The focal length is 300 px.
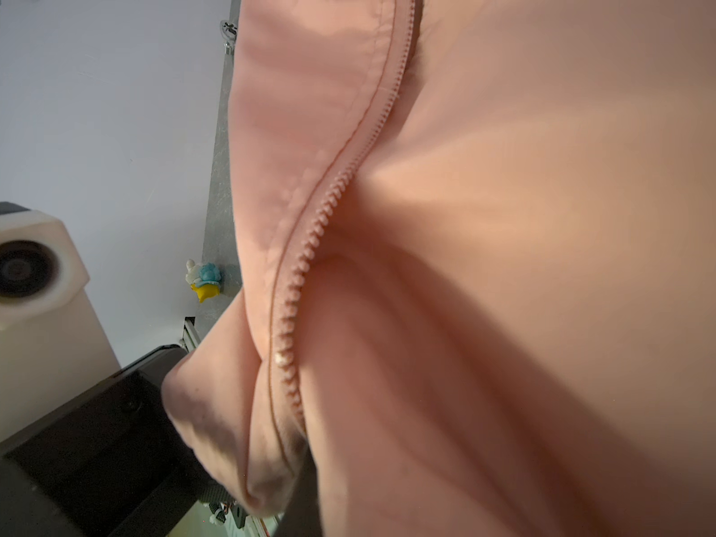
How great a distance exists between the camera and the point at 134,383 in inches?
4.99

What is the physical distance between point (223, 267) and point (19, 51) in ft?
1.403

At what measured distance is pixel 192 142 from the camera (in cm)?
56.5

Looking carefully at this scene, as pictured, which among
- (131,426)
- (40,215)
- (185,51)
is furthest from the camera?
(185,51)

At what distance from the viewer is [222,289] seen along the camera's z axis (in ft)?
1.508

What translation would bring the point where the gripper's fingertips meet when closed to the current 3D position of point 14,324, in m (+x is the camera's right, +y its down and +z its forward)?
(-0.114, -0.029, 0.003)

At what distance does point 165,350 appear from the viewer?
5.96 inches

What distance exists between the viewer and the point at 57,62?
431mm

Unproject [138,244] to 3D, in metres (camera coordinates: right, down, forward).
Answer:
(-0.424, -0.044, 0.545)

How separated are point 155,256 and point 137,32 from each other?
14.65 inches

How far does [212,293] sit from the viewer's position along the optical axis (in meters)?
0.451

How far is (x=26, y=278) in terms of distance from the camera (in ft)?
0.313

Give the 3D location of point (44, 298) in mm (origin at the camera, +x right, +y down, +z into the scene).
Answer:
(-111, 10, 99)

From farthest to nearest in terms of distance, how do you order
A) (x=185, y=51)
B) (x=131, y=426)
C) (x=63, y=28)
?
(x=185, y=51)
(x=63, y=28)
(x=131, y=426)

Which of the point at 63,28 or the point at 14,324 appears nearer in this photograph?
the point at 14,324

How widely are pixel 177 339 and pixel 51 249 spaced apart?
0.621 m

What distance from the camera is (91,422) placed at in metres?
0.111

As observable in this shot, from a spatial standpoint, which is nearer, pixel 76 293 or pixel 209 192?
pixel 76 293

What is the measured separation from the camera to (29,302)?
0.095 m

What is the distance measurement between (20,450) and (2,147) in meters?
0.581

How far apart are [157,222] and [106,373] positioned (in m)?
0.526

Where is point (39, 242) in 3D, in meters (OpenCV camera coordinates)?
(-0.111, -0.008, 0.095)

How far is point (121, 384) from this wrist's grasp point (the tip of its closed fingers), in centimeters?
9.7

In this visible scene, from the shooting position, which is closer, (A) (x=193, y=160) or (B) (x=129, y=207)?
(B) (x=129, y=207)

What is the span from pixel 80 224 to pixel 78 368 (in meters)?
0.533
